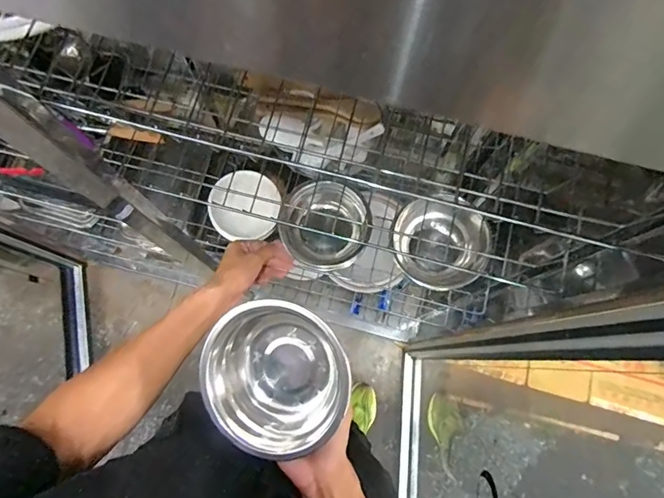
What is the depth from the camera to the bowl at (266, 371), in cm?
44.1
